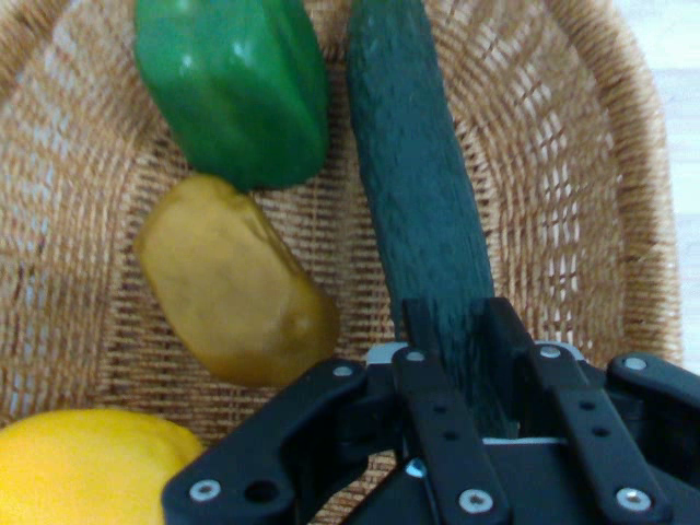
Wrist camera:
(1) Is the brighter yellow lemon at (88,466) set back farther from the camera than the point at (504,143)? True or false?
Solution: False.
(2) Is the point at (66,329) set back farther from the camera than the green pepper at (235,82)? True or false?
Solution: True.
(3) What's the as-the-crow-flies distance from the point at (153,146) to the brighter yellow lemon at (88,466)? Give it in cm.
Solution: 15.4 centimetres.
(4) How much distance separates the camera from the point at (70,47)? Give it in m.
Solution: 0.281 metres.
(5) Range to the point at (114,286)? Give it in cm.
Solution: 29.4 centimetres.
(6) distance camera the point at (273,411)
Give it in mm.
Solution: 129 millimetres.
